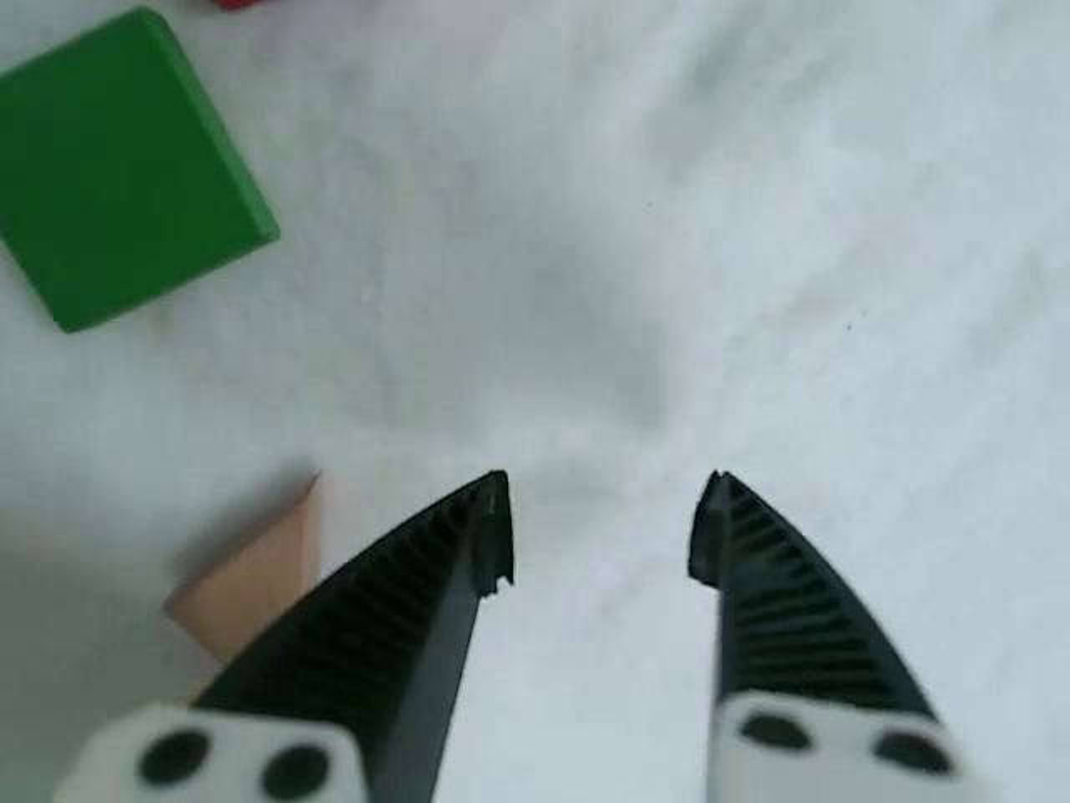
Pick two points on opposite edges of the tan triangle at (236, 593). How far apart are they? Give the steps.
True size ≈ 2.8 cm
Edges: (190, 635), (320, 519)
Apparent size = √((320 − 190)² + (635 − 519)²) = 174 px
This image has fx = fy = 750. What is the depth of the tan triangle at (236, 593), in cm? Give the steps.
Distance = focal length × true size ÷ apparent size = 750 × 2.8 ÷ 174 = 12.1 cm
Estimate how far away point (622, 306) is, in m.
0.13
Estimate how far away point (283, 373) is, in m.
0.12
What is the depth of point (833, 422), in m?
0.14
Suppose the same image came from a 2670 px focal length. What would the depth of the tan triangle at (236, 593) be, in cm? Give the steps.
Distance = focal length × true size ÷ apparent size = 2670 × 2.8 ÷ 174 = 43.0 cm
